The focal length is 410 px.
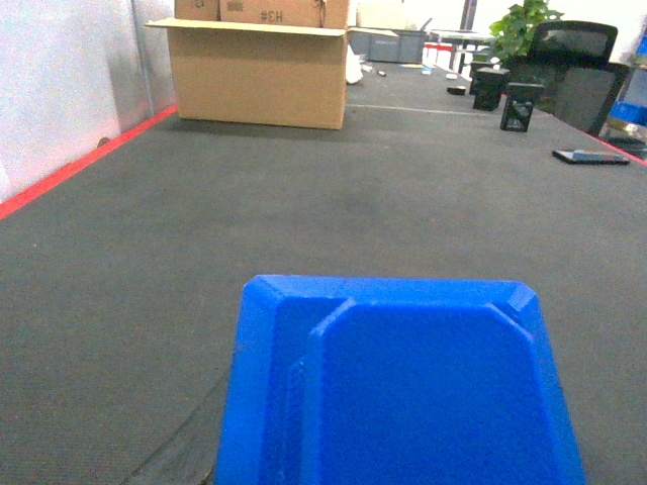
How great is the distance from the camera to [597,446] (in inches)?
12.73

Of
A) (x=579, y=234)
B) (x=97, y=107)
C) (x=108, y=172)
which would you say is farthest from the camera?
(x=97, y=107)

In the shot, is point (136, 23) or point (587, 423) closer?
point (587, 423)

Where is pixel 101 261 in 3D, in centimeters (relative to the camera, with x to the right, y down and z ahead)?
(-29.3, 1.0, 51.6)

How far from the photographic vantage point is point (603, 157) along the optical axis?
1.004 m

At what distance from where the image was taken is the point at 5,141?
0.656 metres

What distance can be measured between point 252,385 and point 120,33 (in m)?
1.177

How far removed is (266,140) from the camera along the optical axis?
39.43 inches

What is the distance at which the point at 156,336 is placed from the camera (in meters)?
0.404

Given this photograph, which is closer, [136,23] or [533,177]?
[533,177]

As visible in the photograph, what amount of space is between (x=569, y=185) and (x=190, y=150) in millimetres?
828

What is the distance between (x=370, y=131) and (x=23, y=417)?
1.006 meters

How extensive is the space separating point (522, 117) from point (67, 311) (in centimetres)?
125.4

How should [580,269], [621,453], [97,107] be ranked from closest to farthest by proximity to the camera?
1. [621,453]
2. [580,269]
3. [97,107]

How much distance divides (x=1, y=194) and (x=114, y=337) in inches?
17.43

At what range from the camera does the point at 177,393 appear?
1.144ft

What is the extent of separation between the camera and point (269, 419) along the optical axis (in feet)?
0.215

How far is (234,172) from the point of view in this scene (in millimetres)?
812

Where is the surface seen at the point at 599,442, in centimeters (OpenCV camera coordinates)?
(21.6, 15.2, 32.7)

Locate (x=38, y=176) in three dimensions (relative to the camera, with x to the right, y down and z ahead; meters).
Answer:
(-0.533, -0.141, 0.736)

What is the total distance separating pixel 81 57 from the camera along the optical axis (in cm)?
83.5

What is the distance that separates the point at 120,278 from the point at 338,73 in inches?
31.16

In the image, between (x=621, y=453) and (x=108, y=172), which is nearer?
(x=621, y=453)
